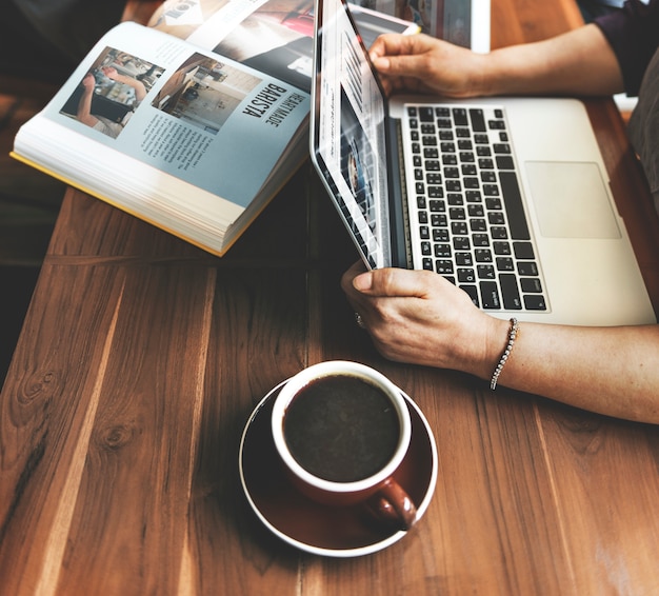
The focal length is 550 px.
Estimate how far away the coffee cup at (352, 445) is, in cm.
46.4
